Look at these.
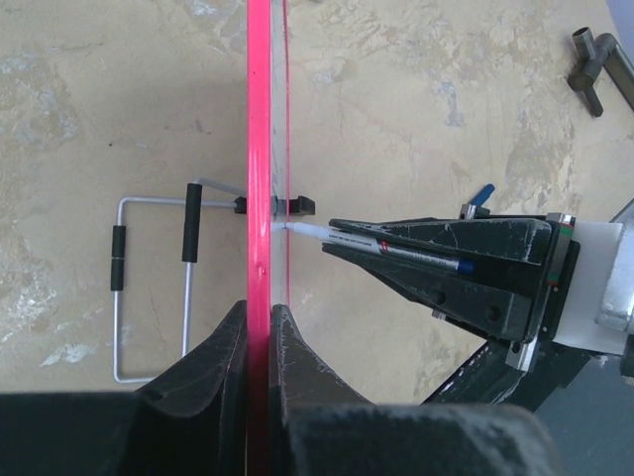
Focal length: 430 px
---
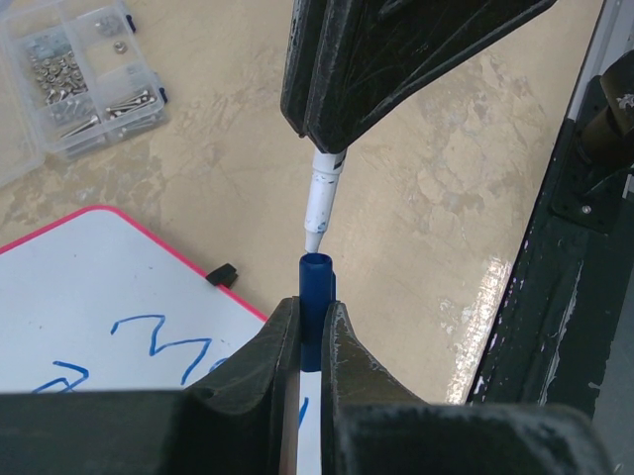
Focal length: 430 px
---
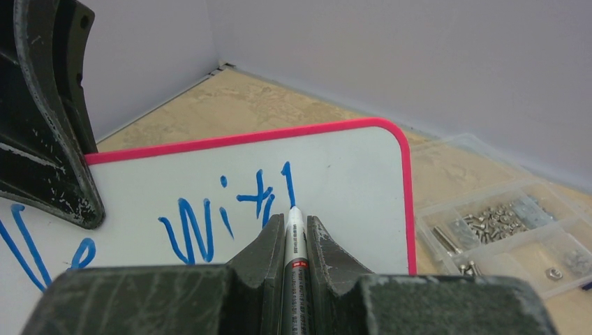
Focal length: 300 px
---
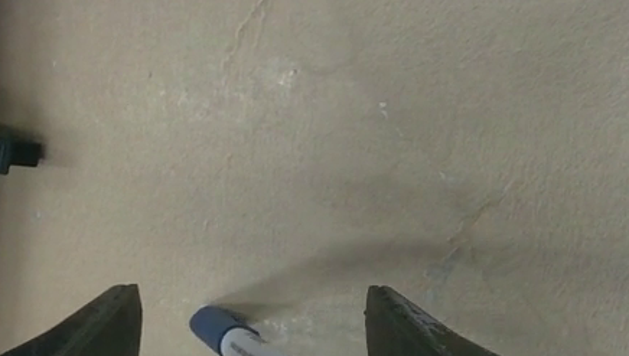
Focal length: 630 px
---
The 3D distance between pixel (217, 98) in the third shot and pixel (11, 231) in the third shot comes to 0.533 m.
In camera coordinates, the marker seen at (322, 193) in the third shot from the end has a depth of 0.132 m.
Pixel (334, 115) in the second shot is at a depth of 0.114 m.
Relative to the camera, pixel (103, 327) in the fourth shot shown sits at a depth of 0.107 m.
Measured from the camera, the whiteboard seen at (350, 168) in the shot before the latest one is 0.185 m away.
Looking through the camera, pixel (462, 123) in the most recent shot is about 0.175 m away.
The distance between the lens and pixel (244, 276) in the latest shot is 0.204 m.
